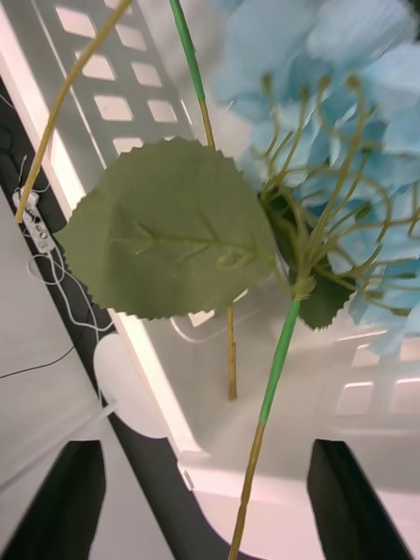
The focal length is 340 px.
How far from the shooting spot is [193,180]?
0.459 ft

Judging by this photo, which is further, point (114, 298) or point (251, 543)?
point (251, 543)

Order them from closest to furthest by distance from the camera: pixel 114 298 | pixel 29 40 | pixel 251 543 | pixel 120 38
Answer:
pixel 114 298, pixel 29 40, pixel 120 38, pixel 251 543

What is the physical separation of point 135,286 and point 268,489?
10.3cm

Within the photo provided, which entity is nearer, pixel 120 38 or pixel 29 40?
pixel 29 40

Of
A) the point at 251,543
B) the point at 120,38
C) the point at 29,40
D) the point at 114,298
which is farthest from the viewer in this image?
the point at 251,543

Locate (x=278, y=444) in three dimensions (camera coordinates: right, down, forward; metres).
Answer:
(0.033, 0.076, 0.158)

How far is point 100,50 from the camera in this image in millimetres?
195

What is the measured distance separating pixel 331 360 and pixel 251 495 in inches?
3.57

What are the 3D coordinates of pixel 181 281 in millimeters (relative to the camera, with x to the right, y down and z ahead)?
(-11, 0, 141)

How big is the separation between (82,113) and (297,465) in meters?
0.197

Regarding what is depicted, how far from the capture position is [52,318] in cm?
53.4

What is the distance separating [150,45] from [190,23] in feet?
0.097

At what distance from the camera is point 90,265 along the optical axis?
0.130 meters

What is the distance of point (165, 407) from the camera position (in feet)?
0.598

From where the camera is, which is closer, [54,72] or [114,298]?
[114,298]

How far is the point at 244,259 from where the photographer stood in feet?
0.482

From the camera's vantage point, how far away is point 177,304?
0.142 m

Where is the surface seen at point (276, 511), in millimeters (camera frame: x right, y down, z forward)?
(63, 214, 314)

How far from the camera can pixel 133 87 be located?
0.679 ft

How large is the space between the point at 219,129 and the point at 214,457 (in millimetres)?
195

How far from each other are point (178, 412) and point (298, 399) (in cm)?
6.4

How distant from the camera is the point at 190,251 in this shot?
0.140 m
